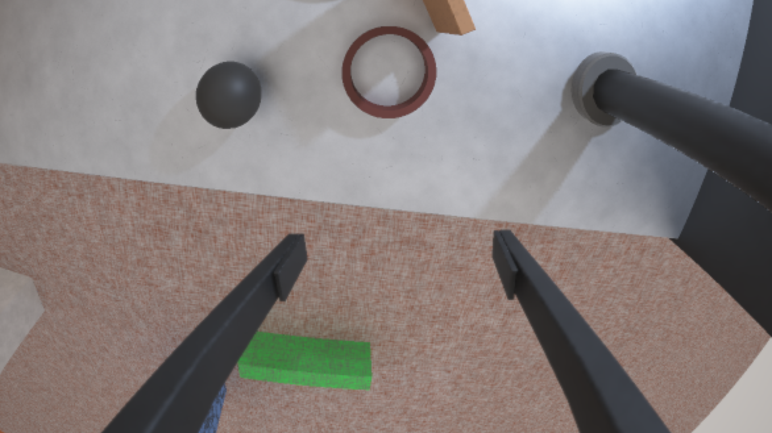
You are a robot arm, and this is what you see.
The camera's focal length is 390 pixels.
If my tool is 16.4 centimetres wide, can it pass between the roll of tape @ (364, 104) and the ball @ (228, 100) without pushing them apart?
No

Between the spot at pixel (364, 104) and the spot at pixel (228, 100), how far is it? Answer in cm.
13.1 centimetres

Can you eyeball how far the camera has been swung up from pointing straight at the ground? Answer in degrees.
29°

